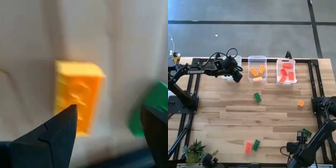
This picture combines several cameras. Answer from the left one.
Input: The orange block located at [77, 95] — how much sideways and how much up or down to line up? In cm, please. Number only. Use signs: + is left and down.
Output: (2.5, -0.5)
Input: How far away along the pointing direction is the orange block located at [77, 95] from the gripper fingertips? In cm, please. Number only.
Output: 1.4
